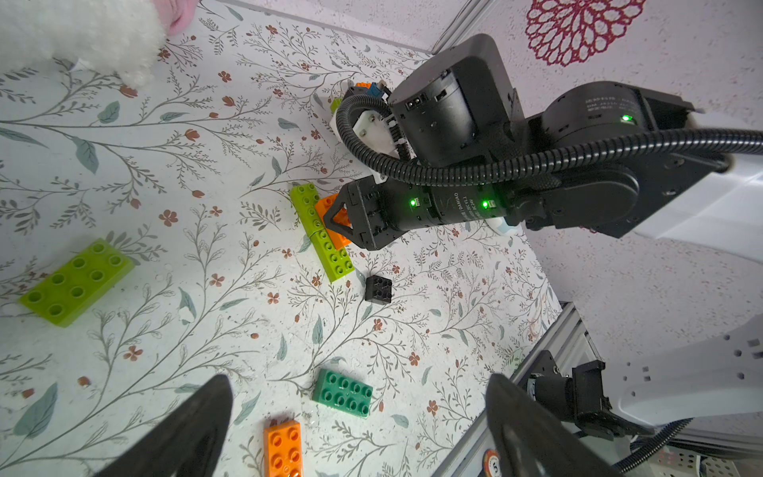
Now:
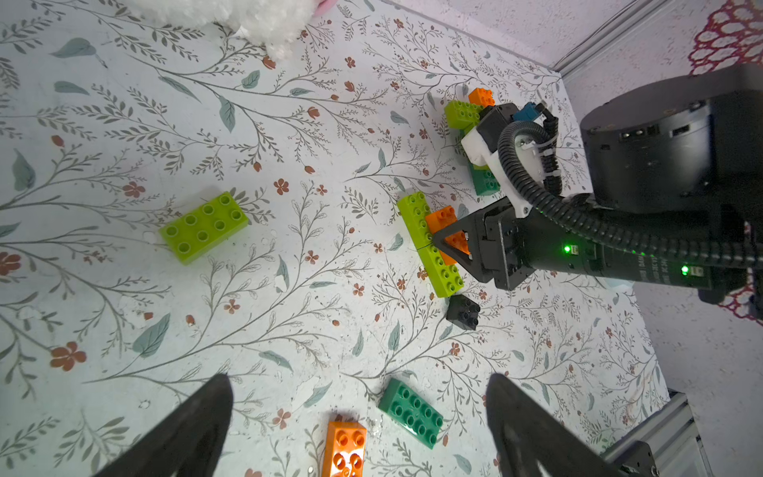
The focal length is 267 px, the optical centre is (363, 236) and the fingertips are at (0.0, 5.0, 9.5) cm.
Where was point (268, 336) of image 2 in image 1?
[182, 370]
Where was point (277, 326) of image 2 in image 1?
[190, 357]
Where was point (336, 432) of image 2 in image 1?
[270, 436]
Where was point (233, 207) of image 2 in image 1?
[111, 252]
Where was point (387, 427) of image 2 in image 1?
[323, 414]
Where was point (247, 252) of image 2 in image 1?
[140, 294]
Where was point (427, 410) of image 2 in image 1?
[356, 386]
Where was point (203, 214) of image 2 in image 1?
[73, 269]
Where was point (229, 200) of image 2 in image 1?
[104, 247]
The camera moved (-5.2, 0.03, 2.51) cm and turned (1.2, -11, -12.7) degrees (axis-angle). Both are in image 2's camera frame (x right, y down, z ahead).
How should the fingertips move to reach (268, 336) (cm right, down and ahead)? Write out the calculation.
Match in image 1: (182, 370)
Lens distortion: small
Without the rotation = (182, 370) rotated by (-1.2, 11, 12.7) degrees = (225, 328)
Shift in x = 225 - 268 = -43 px
Pixels from centre = 225 - 363 = -138 px
Depth = (focal length * move right - pixels from centre * move ahead) / shift = (267 * (-5.2) - (-138) * 2.51) / (-43) = (-1388.4 - (-346.38)) / (-43) = -1042.02 / (-43) = 24.2 cm
Right of the camera ≈ -8.5 cm
Down from the camera ≈ 8.5 cm
Offset = (right, down, depth) - fingertips = (-8.5, 8.5, 24.2) - (0.0, 5.0, 9.5) = (-8.5, 3.5, 14.7) cm
Between the fingers? no
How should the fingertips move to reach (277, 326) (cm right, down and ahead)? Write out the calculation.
Match in image 1: (190, 357)
Lens distortion: small
Without the rotation = (190, 357) rotated by (-1.2, 11, 12.7) degrees = (234, 319)
Shift in x = 234 - 277 = -43 px
Pixels from centre = 234 - 363 = -129 px
Depth = (focal length * move right - pixels from centre * move ahead) / shift = (267 * (-5.2) - (-129) * 2.51) / (-43) = (-1388.4 - (-323.79)) / (-43) = -1064.61 / (-43) = 24.8 cm
Right of the camera ≈ -7.9 cm
Down from the camera ≈ 7.9 cm
Offset = (right, down, depth) - fingertips = (-7.9, 7.9, 24.8) - (0.0, 5.0, 9.5) = (-7.9, 2.9, 15.3) cm
Between the fingers? no
